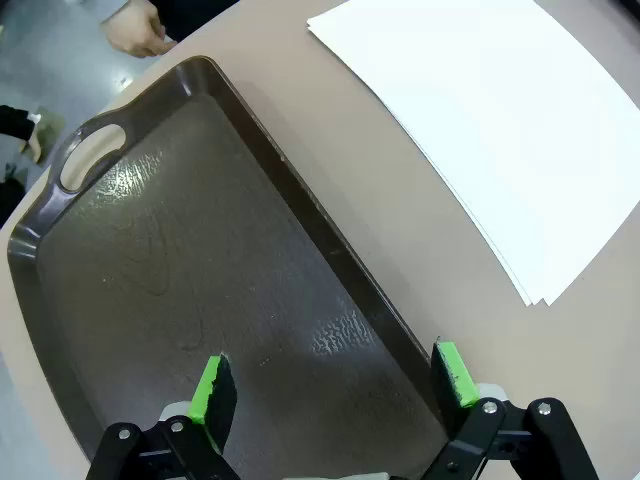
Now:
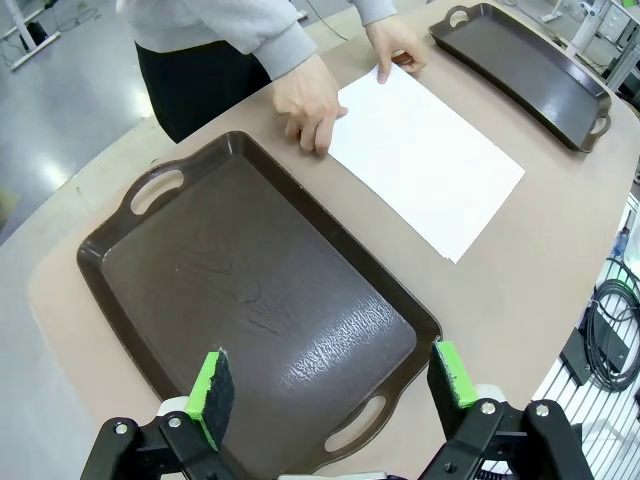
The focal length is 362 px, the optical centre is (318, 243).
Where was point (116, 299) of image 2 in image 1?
[47, 308]
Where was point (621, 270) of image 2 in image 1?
out of view
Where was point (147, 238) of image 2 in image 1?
[78, 227]
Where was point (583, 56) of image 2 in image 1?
out of view
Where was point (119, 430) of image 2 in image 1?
on the gripper
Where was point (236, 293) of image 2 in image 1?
[174, 331]
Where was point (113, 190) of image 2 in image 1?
hidden
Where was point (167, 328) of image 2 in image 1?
[94, 360]
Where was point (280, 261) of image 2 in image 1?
[241, 289]
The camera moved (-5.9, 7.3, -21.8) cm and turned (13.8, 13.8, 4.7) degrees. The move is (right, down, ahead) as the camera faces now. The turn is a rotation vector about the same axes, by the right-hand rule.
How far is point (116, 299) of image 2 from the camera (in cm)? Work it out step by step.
Match in image 1: (47, 308)
Lens distortion: too large to triangulate
Estimated depth ≈ 40.2 cm
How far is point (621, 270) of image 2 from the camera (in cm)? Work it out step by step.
Match in image 1: out of view, so can't triangulate
Estimated depth ≈ 60.9 cm
